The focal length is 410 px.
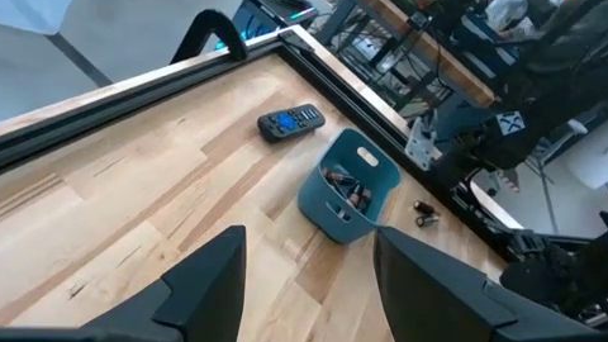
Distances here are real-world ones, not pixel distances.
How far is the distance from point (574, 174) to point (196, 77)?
5960mm

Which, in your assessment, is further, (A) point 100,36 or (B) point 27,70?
(A) point 100,36

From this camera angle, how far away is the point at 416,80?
10.971 feet

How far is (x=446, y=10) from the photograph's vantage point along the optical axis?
166.6 cm

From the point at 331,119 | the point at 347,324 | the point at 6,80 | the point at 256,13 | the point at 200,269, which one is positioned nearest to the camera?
the point at 200,269

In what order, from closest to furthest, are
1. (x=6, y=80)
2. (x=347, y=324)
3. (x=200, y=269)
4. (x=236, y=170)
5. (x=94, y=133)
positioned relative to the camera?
(x=200, y=269) < (x=94, y=133) < (x=347, y=324) < (x=236, y=170) < (x=6, y=80)

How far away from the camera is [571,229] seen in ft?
12.89

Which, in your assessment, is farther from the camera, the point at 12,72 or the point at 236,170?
the point at 12,72

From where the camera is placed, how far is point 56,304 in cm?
26.5

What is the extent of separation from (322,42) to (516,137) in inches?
55.59

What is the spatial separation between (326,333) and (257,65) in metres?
0.43

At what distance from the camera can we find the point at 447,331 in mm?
72

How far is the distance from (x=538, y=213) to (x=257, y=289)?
157.26 inches

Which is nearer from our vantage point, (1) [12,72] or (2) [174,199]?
(2) [174,199]

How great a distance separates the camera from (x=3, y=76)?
1.38 meters

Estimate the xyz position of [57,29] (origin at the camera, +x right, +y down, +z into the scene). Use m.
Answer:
(-1.032, -0.592, 1.649)

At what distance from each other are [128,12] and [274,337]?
219.6cm

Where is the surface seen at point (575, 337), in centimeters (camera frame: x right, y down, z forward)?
(3.0, 1.9, 4.7)

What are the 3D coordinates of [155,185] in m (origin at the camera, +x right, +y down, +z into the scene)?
(-0.141, 0.014, 0.380)

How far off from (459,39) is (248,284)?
1.72 metres

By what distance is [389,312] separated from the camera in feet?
0.32

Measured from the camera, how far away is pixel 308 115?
60.2cm

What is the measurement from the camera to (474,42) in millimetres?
1780
